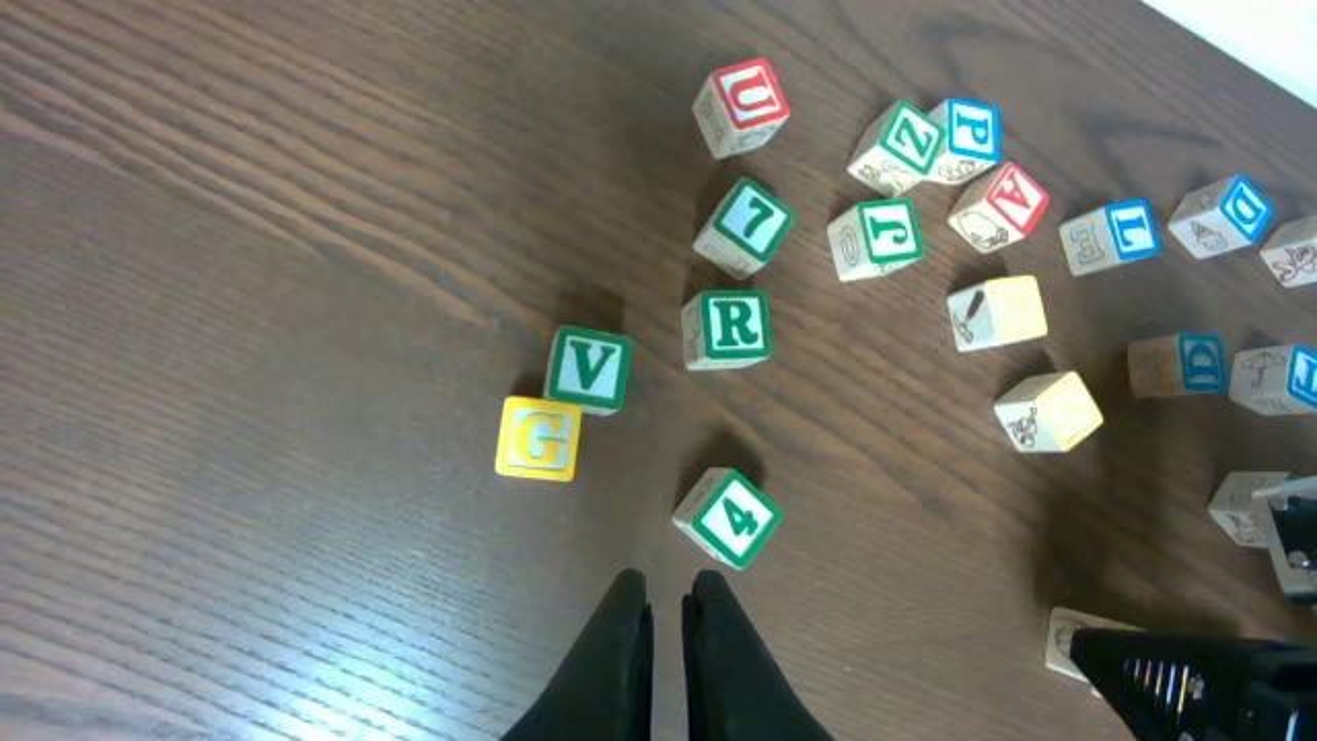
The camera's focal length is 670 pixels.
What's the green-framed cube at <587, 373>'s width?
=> 1.2 in
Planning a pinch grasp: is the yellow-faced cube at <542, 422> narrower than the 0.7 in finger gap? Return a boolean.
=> false
